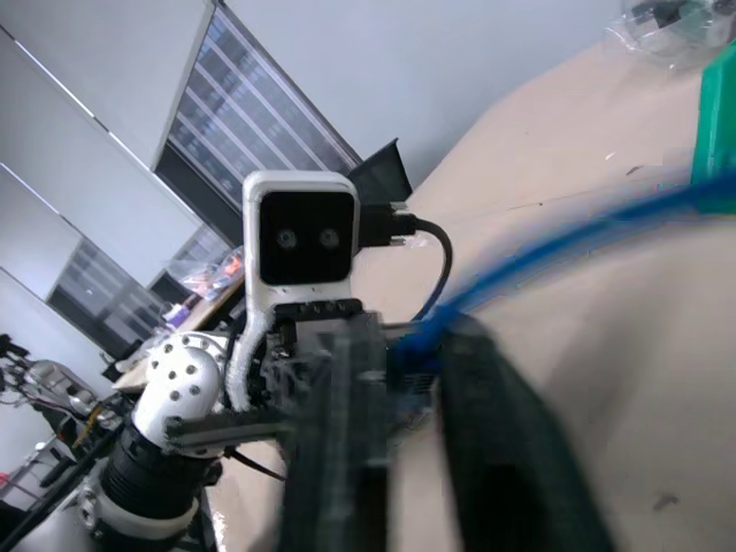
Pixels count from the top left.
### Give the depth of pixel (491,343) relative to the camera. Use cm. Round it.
8 cm

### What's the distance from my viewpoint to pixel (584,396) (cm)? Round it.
20 cm

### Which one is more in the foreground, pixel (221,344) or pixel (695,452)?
pixel (695,452)

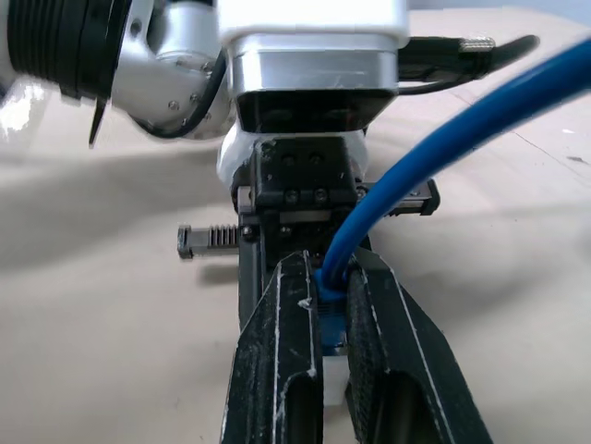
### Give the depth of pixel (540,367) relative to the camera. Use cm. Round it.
13 cm

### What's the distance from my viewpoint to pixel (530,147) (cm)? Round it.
25 cm

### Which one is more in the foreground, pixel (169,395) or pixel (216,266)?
pixel (169,395)

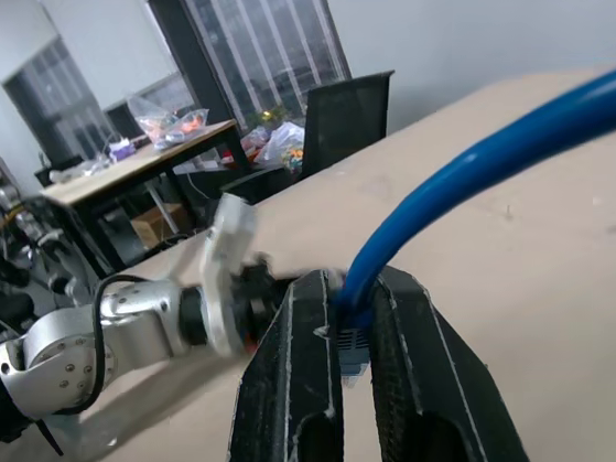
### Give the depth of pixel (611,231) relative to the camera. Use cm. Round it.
30 cm

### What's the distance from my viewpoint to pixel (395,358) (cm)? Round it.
7 cm

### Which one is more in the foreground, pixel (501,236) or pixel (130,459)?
pixel (130,459)

